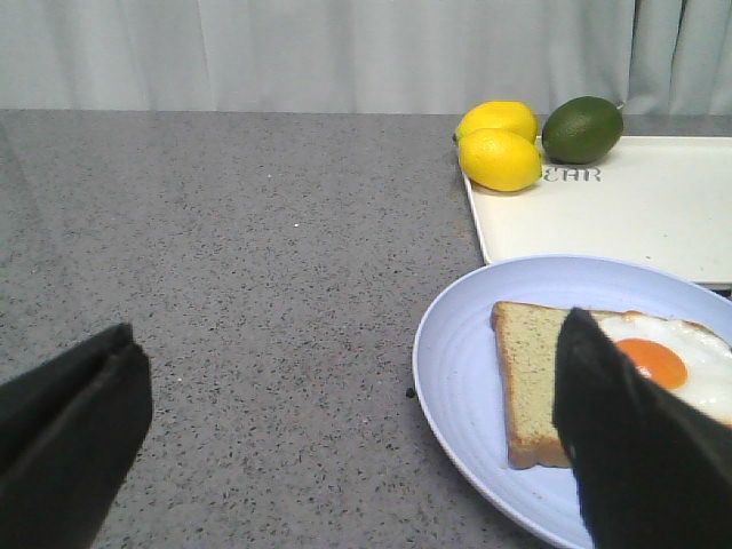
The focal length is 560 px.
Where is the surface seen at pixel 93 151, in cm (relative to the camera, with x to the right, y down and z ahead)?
(-30.6, -10.9, 63.2)

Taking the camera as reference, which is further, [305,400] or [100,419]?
[305,400]

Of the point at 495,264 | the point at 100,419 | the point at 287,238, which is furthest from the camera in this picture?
the point at 287,238

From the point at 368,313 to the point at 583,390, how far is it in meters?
0.311

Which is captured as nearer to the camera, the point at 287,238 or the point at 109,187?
the point at 287,238

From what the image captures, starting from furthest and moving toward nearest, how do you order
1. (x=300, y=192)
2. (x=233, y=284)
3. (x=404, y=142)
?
1. (x=404, y=142)
2. (x=300, y=192)
3. (x=233, y=284)

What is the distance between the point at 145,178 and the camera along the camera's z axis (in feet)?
1.889

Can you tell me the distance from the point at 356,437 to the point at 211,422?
8.4 cm

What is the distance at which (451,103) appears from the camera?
0.720 meters

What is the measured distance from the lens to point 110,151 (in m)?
0.632

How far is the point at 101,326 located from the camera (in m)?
0.390

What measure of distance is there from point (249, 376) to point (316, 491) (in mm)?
91

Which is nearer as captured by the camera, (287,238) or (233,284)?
(233,284)

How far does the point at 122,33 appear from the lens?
67.4cm

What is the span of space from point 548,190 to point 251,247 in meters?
0.289

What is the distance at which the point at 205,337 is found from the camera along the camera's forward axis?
380 mm

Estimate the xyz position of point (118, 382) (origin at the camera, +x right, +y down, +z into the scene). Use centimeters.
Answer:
(-3.7, 2.0, 8.5)

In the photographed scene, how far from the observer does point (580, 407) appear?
0.092 m

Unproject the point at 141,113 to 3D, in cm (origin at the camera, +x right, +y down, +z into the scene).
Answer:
(-29.1, -17.4, 72.8)

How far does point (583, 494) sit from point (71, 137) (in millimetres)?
711

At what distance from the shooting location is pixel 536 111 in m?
0.727

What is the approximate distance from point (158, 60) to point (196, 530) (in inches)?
23.01

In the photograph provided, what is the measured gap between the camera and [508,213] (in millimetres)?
511
